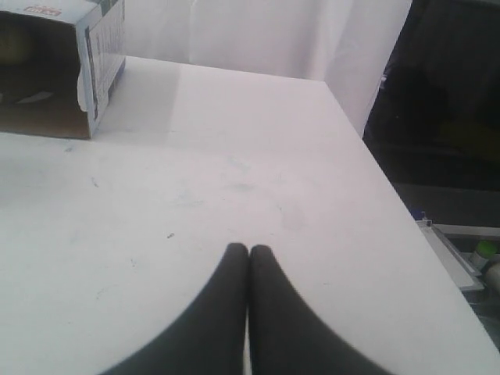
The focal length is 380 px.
What lateral correction lines the TCP up with the box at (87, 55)? In cm, please. 17.5 centimeters to the left.
I want to know how far the box is from the camera. In cm, please. 43.2 centimeters.
Which way, up or down in the wrist camera picture, should the jaws move so they point straight at the box? Up.
